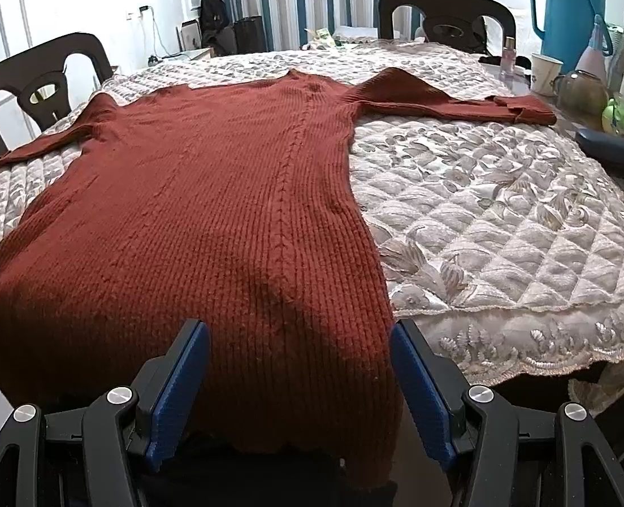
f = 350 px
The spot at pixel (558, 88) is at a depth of 48.0cm.
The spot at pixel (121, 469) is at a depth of 5.1cm.
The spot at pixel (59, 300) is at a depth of 18.0cm.
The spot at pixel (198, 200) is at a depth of 24.6cm.
